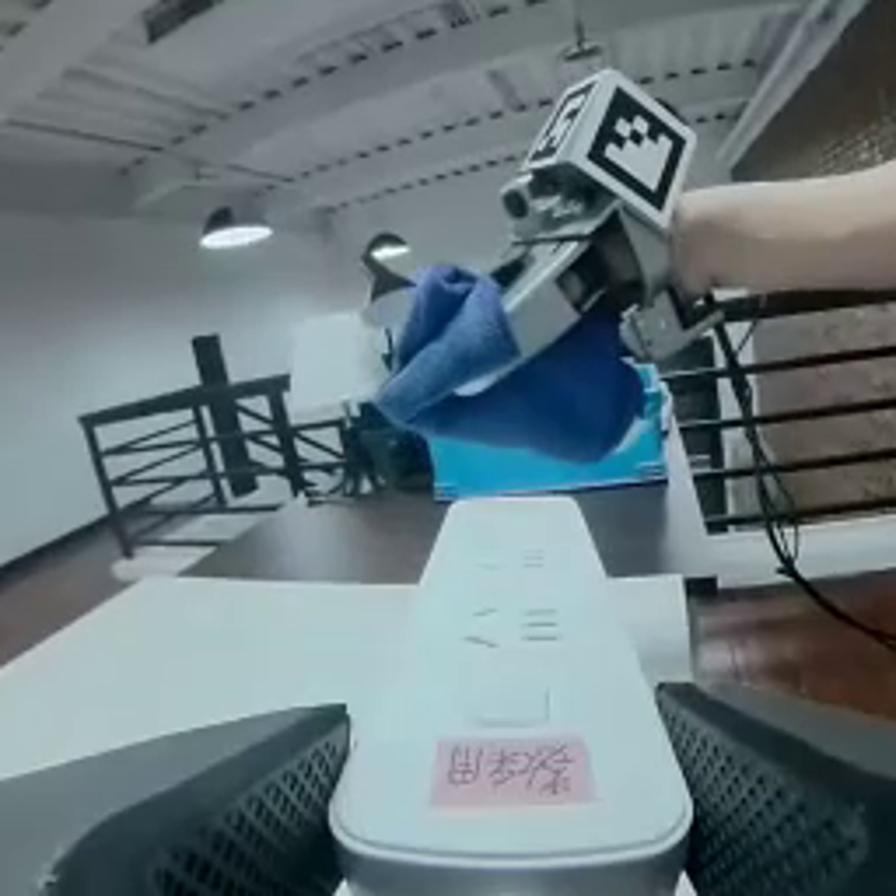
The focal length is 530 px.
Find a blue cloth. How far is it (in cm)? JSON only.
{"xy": [568, 404], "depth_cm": 27.8}
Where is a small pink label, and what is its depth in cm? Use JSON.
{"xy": [498, 771], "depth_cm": 8.5}
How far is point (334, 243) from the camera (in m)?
5.455
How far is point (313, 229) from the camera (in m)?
5.394
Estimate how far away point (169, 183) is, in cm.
380.0
